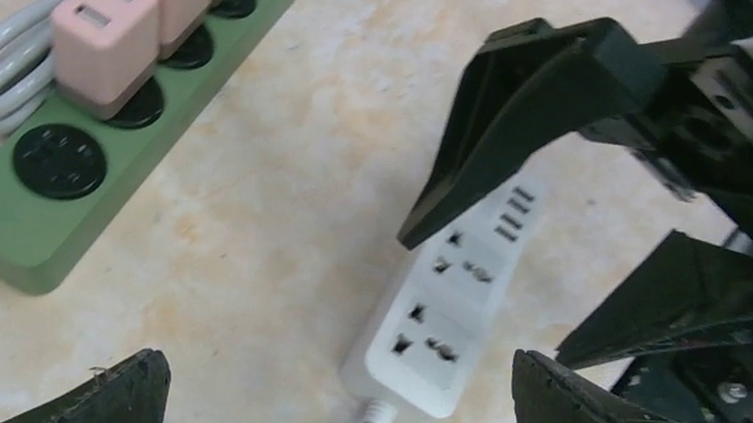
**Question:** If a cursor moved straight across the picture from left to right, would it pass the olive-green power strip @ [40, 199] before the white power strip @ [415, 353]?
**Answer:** yes

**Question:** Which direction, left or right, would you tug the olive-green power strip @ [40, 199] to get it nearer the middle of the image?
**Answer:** right

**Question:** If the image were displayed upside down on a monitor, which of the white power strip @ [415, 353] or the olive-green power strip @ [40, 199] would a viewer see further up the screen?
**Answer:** the white power strip

